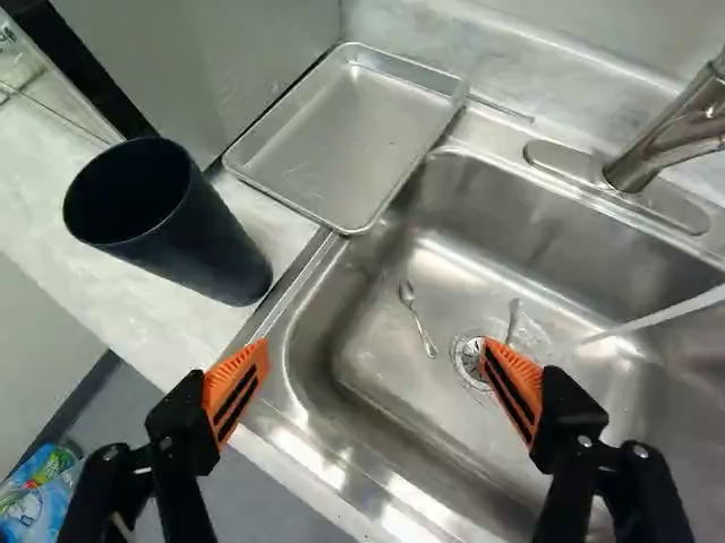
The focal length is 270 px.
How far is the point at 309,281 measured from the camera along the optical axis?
1.103ft

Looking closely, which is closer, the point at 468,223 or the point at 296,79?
the point at 296,79

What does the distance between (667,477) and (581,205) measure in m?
0.38

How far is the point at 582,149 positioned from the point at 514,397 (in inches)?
16.97

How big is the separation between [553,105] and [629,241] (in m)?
0.23

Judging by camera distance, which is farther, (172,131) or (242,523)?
(242,523)

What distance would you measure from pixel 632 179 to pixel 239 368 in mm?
475

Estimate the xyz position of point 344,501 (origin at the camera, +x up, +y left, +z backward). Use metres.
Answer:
(-0.212, 0.027, -0.260)

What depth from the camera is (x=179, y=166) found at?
211 mm

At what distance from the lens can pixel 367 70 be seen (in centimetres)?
46.0

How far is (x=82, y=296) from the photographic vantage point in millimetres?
341

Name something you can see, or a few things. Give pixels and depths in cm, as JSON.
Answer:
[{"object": "curved metal faucet", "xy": [668, 137], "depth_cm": 27.5}, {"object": "shallow silver metal tray", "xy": [350, 141], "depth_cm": 40.6}, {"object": "pale tabletop", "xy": [113, 300], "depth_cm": 33.9}, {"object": "stainless steel sink", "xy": [436, 424], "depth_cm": 47.0}]

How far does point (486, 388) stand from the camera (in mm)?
490

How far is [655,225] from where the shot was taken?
1.155 ft

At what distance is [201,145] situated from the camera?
330 millimetres

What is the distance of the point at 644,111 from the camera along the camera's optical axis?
1.143ft

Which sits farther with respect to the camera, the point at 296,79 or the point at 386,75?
the point at 386,75

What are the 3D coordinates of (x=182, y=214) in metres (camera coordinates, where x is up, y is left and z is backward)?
(0.045, 0.123, -0.175)
